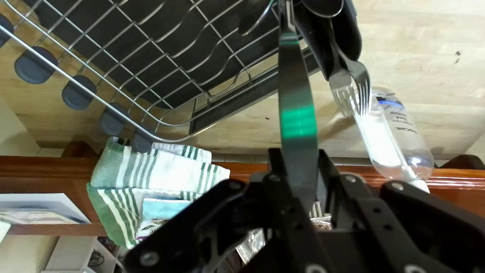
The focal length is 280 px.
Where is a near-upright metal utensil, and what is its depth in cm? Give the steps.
Position in the image: (297, 108)
Edges: (279, 106), (313, 104)
Size in pixels = sqrt((313 - 279)^2 + (106 - 104)^2) = 34 px
Physical size: about 1.8 cm
Distance from the camera = focal length * physical size / size in pixels = 280 * 1.8 / 34 = 14.8 cm
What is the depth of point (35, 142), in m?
0.678
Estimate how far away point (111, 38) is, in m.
0.417
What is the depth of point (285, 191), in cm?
11.5
